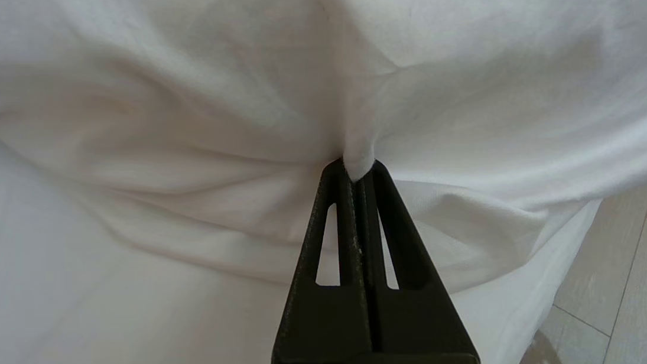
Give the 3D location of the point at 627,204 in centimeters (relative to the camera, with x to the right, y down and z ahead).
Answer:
(61.9, 4.7, 78.5)

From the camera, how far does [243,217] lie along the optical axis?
13.6 centimetres

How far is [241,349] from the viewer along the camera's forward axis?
13.2 centimetres

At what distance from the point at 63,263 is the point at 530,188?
17.5 centimetres

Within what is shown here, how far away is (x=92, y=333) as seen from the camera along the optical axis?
13.1 centimetres

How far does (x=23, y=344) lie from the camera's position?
5.13 inches

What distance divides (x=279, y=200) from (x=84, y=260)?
0.078 meters

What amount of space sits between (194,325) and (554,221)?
14.5 cm

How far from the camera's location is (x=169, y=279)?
137 mm

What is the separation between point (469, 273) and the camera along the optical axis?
0.146 metres

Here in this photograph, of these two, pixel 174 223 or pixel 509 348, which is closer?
pixel 174 223

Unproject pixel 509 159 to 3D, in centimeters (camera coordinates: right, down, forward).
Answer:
(6.9, -0.8, 14.3)

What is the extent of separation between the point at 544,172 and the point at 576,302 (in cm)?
70.8

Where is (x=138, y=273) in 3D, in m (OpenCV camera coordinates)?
(-0.067, 0.033, 0.138)

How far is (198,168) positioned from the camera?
0.133m

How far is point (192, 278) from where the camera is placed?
137mm

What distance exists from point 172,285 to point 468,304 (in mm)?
115

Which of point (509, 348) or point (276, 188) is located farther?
point (509, 348)

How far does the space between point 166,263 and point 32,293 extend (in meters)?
0.050

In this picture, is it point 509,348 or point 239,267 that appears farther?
point 509,348

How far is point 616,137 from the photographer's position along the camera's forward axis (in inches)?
6.16
